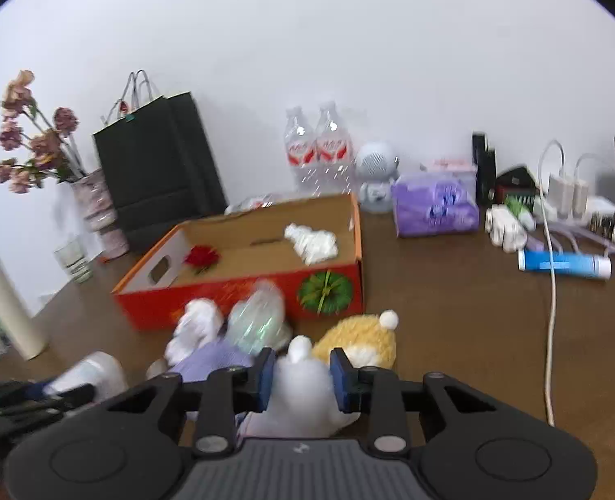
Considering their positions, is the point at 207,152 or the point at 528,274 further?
the point at 207,152

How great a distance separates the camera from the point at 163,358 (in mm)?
318

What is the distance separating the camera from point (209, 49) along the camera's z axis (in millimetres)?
525

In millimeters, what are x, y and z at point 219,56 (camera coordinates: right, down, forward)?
(-183, -420, 532)

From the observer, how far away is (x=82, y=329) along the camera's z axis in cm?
41.7

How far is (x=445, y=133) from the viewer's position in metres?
0.546

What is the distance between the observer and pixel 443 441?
50 millimetres

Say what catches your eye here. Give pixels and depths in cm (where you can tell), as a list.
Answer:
- purple tissue pack (434, 204): 43.9 cm
- blue tube (563, 265)
- plush toy (302, 381)

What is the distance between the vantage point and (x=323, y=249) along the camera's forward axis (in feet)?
1.424

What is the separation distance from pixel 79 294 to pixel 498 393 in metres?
0.773

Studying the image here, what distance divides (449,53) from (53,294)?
1.669 m

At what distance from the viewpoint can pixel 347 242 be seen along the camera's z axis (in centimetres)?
47.7

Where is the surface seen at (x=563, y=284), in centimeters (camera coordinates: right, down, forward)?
(32.7, 3.2, 28.2)

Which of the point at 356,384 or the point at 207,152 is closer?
the point at 356,384

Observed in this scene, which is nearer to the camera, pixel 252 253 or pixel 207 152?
pixel 252 253

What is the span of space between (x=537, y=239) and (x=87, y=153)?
41.79 inches

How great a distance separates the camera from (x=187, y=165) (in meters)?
0.548

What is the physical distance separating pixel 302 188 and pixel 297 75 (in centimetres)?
24.1
